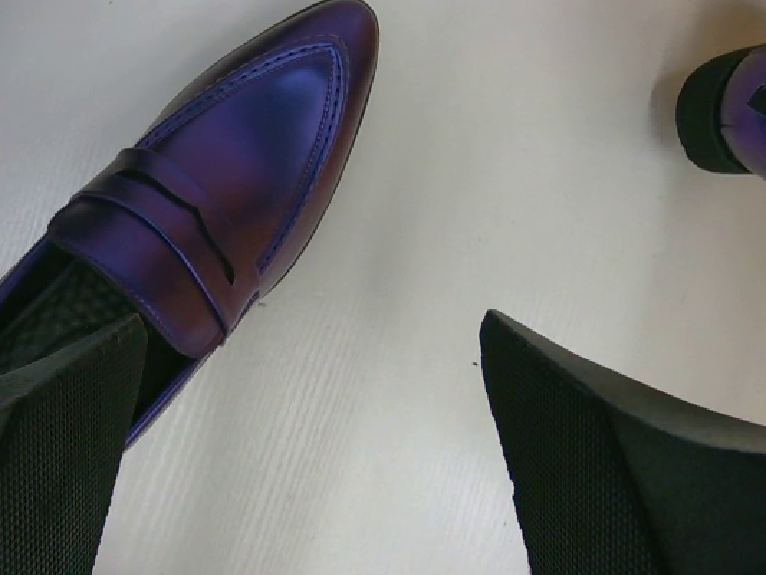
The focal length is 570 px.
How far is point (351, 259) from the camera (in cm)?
32.6
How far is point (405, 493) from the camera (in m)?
0.339
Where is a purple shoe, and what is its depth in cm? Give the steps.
Location: (723, 97)
Endpoints: (720, 56), (720, 171)
Size in pixels = 171 − 56 = 115 px
True size ≈ 6.6 cm
Distance from the camera = focal length × true size / size in pixels = 570 × 6.6 / 115 = 32.7 cm
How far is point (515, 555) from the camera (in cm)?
36.1
